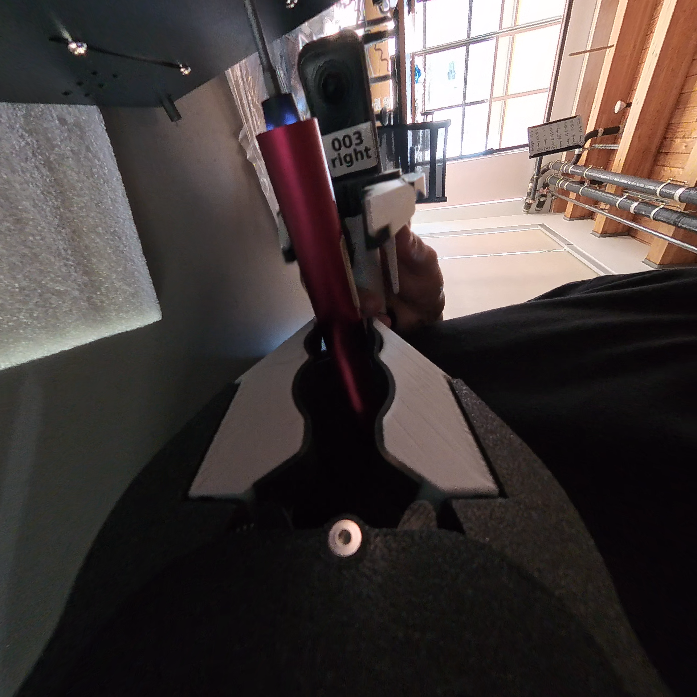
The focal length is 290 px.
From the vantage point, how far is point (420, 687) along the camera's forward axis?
0.037 meters

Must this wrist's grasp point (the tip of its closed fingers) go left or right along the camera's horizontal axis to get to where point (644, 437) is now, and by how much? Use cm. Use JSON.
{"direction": "right", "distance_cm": 16.6}

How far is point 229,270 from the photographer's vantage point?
0.235 m

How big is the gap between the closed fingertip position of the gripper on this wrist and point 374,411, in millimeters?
51

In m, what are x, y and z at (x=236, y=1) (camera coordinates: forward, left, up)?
(0.108, 0.042, 0.128)

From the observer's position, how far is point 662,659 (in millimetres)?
129

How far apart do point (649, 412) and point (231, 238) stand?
307 millimetres

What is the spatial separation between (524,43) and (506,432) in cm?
647.9

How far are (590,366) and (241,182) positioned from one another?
30.9 cm

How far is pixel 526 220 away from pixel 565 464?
5875mm

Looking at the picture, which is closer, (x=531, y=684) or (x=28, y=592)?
(x=531, y=684)

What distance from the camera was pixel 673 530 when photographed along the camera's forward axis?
0.465ft

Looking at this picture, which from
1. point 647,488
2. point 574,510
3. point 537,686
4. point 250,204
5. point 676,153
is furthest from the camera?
point 676,153

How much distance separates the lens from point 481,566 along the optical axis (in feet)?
0.158

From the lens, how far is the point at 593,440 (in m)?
0.173

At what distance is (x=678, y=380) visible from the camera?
18.3 cm

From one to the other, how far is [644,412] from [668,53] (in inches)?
193.26

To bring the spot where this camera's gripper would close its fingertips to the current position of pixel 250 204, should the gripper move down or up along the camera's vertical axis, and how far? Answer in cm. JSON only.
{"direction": "up", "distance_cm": 11.5}

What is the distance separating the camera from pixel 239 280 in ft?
0.815

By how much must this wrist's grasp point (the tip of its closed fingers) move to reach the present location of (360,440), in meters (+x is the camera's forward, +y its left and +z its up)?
(0.042, -0.008, -0.076)

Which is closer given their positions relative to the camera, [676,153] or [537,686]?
[537,686]

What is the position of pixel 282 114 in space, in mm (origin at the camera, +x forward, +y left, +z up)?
(93, 21, 74)

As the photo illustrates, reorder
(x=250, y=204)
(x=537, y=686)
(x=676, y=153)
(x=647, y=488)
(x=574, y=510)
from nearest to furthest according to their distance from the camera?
(x=537, y=686), (x=574, y=510), (x=647, y=488), (x=250, y=204), (x=676, y=153)

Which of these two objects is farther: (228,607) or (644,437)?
(644,437)

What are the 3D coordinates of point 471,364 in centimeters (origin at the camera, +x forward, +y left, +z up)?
(24.4, -10.3, -1.3)

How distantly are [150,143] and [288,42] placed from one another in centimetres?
22.5

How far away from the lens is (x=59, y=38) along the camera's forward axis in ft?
0.294
